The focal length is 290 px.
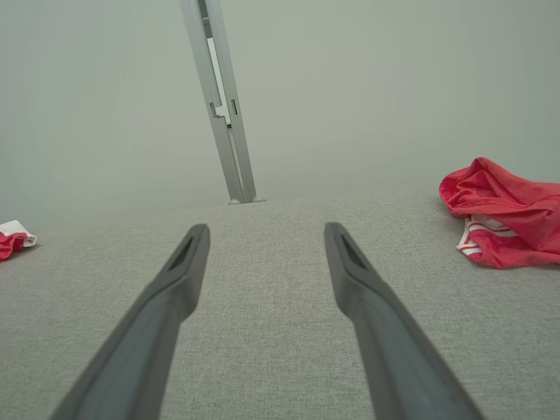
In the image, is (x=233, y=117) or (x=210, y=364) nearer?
(x=210, y=364)

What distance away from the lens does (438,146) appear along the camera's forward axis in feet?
2.330

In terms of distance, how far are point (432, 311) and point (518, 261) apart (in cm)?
10.2

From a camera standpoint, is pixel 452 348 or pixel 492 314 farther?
pixel 492 314

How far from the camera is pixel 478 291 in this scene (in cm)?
25.9

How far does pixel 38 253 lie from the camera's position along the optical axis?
41.7 cm

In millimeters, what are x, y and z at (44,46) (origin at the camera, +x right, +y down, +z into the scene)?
(-575, -402, 634)

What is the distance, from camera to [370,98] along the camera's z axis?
26.27 inches

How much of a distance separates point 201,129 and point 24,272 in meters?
0.485

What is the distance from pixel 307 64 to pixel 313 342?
592mm

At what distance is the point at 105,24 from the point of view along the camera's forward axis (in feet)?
2.009

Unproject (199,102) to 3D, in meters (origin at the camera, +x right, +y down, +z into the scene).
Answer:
(-0.199, -0.264, 0.692)

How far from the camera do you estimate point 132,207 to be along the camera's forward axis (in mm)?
842

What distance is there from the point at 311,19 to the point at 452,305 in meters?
0.597

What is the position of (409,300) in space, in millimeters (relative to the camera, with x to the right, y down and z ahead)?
(112, 79, 258)

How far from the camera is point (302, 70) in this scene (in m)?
0.646

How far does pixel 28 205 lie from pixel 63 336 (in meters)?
0.857

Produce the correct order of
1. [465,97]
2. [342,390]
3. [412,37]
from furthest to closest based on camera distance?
[465,97] → [412,37] → [342,390]

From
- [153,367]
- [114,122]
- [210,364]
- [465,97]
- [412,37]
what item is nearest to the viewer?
[153,367]

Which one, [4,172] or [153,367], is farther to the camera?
[4,172]

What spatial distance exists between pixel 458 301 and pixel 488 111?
1.975 ft

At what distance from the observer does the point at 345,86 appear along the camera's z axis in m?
0.657

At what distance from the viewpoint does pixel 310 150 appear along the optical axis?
731 millimetres
